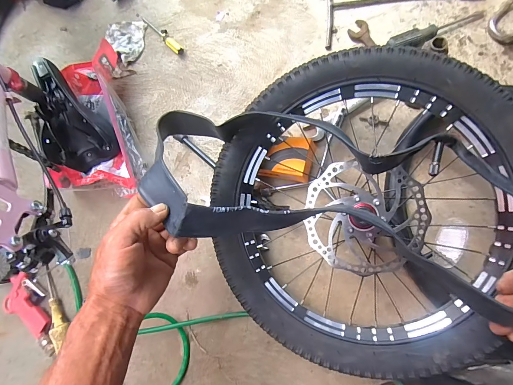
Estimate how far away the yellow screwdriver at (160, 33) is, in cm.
64.9
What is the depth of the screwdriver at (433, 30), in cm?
53.0
